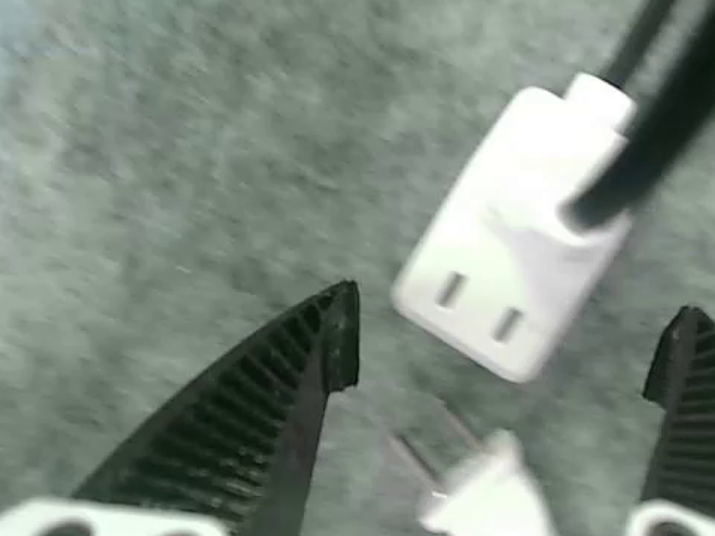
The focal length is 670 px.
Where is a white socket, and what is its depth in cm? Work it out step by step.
Location: (507, 258)
Endpoints: (454, 346), (616, 89)
Apparent size = √((616 − 454)² + (346 − 89)²) = 304 px
True size ≈ 6.4 cm
Depth = focal length × true size ÷ apparent size = 670 × 6.4 ÷ 304 = 14.1 cm
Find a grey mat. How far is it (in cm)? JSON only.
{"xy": [148, 110], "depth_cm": 15.2}
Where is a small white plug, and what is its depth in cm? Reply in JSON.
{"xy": [487, 495], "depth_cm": 14.4}
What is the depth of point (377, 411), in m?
0.155
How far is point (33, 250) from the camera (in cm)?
15.8
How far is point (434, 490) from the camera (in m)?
0.151
